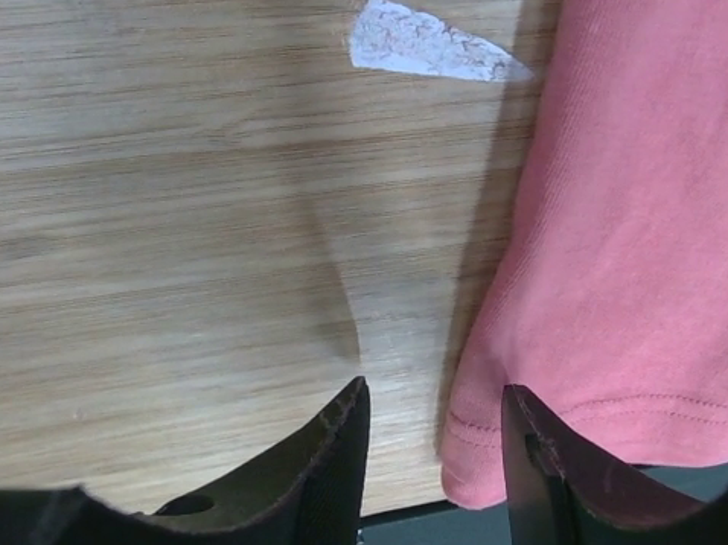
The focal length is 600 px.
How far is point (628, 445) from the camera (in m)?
0.192
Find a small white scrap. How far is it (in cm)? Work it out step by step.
Pixel: (398, 38)
Edge pixels: (353, 27), (512, 80)
Apparent size = √((512 − 353)² + (80 − 27)²) = 168 px
True size ≈ 3.2 cm
Depth = focal length × true size / apparent size = 600 × 3.2 / 168 = 11.4 cm
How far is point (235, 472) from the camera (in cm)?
9.1
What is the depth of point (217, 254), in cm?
12.6
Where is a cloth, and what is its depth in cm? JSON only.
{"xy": [713, 293], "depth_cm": 16.1}
